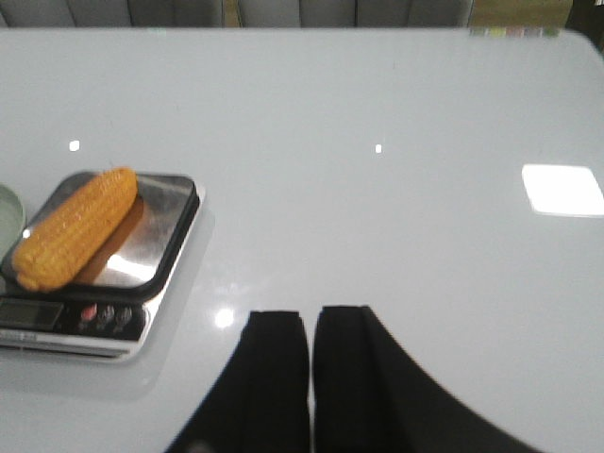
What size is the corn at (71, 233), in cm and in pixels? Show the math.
Actual span ~ 13.1 cm
Edges: (23, 286), (131, 171)
Span in pixels = sqrt((131 - 23)**2 + (286 - 171)**2) = 158 px
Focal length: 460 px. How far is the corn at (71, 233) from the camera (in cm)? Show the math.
Distance from the camera = focal length * actual span / span in pixels = 460 * 13.1 / 158 = 38.1 cm
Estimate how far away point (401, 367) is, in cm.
8.5
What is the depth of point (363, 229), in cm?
44.9
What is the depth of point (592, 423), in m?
0.313
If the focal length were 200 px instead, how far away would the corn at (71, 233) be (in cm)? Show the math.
Distance from the camera = focal length * actual span / span in pixels = 200 * 13.1 / 158 = 16.6 cm
